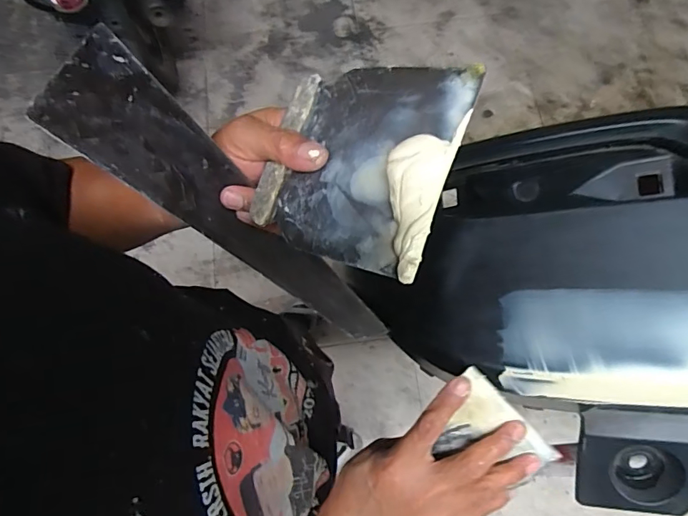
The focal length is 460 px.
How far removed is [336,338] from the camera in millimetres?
1427

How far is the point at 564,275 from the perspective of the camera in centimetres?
31.3

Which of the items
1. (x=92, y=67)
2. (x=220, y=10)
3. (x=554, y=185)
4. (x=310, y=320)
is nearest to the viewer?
(x=92, y=67)

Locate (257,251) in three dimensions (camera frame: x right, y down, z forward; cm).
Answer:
(-6.3, -0.5, 33.7)

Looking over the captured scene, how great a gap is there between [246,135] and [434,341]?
0.681 ft

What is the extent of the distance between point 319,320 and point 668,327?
118.0 centimetres

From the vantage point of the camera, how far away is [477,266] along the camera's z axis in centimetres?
34.9

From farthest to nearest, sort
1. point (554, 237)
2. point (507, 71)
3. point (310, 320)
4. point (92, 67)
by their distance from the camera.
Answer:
point (507, 71) > point (310, 320) > point (554, 237) > point (92, 67)

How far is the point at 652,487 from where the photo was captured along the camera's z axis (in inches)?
13.70

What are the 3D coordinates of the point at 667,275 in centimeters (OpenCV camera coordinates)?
(20.1, 1.1, 28.6)

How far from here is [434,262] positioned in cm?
37.3

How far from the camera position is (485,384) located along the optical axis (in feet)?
1.09

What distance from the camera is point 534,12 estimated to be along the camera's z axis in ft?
5.80

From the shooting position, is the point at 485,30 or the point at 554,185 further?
the point at 485,30

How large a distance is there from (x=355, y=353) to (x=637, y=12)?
5.465 feet

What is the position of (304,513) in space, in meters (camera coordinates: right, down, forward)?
(-0.031, 0.204, 0.369)

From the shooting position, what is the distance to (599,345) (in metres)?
0.29

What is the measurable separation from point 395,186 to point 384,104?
0.06 meters

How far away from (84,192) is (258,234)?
174 mm

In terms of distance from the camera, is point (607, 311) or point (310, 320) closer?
point (607, 311)

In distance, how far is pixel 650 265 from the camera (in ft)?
0.96

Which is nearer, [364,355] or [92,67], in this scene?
[92,67]

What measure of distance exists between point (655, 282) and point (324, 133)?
225 mm
